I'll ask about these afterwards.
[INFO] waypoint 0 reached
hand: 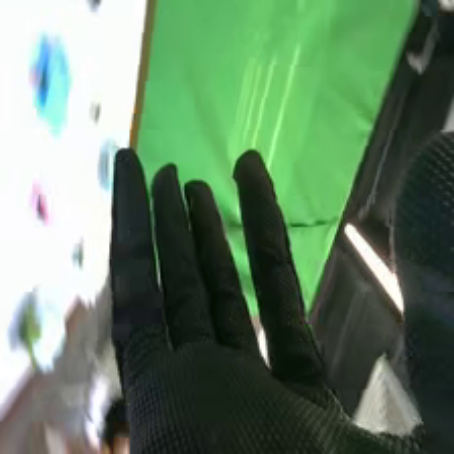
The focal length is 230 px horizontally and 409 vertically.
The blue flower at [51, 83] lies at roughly 19 centimeters from the camera.
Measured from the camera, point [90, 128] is 28 centimeters away.
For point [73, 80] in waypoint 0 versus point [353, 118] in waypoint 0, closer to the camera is point [73, 80] in waypoint 0.
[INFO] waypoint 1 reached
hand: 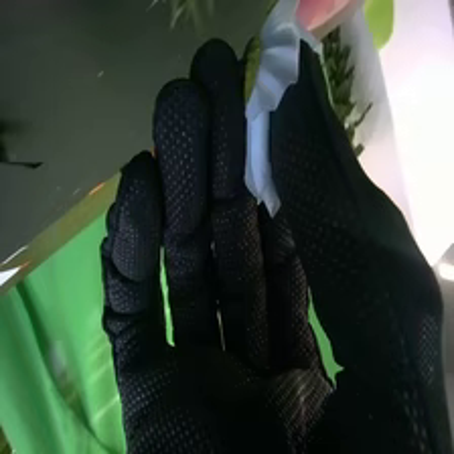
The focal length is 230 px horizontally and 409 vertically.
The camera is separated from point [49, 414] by 113 centimeters.
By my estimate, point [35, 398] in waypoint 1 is 112 centimeters from the camera.
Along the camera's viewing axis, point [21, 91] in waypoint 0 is 18 centimeters out.
